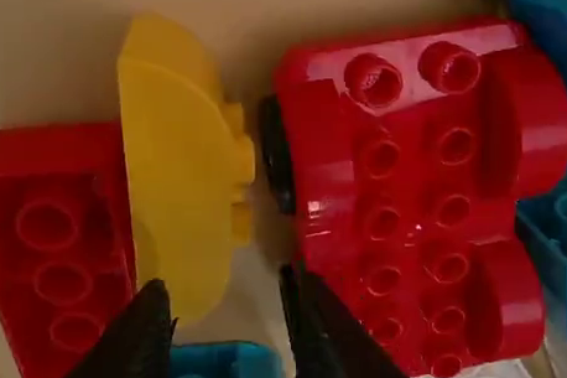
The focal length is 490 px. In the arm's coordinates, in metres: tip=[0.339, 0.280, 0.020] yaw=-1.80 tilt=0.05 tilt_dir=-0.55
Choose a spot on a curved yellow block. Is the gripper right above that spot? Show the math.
Curved yellow block: at (180, 171)
Spot straight below the gripper: (234, 274)
Gap right in the picture ≈ -0.010 m
Gap up in the picture ≈ 0.025 m
Picture right, in the arm's axes = (cos(yaw), sin(yaw)) = (cos(-1.80), sin(-1.80)) = (-0.227, -0.974)
Picture up, in the arm's axes = (-sin(yaw), cos(yaw)) = (0.974, -0.227)
Move = gap right × picture right + gap up × picture up = -0.010 × (-0.227, -0.974) + 0.025 × (0.974, -0.227) = (0.027, 0.004) m
Goal = tip + move = (0.339, 0.280) + (0.027, 0.004) = (0.366, 0.284) m
Distance to move = √(0.027² + 0.004²) = 0.027 m
Lined up (within 0.02 m)? 0.027 ≥ 0.02, so no
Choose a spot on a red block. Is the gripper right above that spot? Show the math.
Red block: at (53, 257)
Spot straight below the gripper: (234, 274)
Gap right in the picture ≈ -0.037 m
Gap up in the picture ≈ 0.004 m
Picture right, in the arm's axes = (cos(yaw), sin(yaw)) = (cos(-1.80), sin(-1.80)) = (-0.227, -0.974)
Picture up, in the arm's axes = (-sin(yaw), cos(yaw)) = (0.974, -0.227)
Move = gap right × picture right + gap up × picture up = -0.037 × (-0.227, -0.974) + 0.004 × (0.974, -0.227) = (0.012, 0.035) m
Goal = tip + move = (0.339, 0.280) + (0.012, 0.035) = (0.351, 0.315) m
Distance to move = √(0.012² + 0.035²) = 0.037 m
Lined up (within 0.02 m)? 0.037 ≥ 0.02, so no
